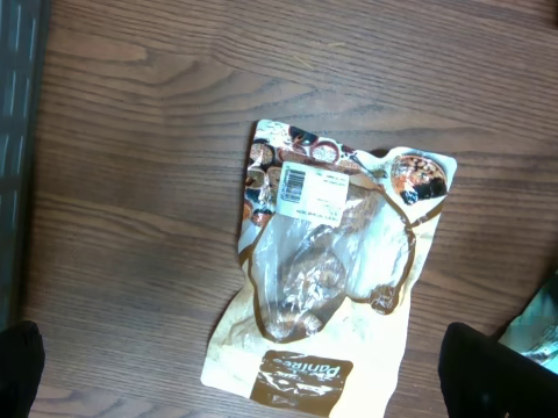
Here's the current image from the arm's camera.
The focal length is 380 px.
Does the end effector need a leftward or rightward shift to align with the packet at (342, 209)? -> right
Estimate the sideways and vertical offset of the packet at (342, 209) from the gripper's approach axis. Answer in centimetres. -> right by 7.8 cm, then down by 4.9 cm
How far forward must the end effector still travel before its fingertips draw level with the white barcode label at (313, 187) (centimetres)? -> 18.4 cm
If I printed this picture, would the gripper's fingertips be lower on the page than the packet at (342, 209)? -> yes
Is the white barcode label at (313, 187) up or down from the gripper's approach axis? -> down
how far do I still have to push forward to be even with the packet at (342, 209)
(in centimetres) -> 17.9 cm
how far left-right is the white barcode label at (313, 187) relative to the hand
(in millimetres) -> right by 56 mm
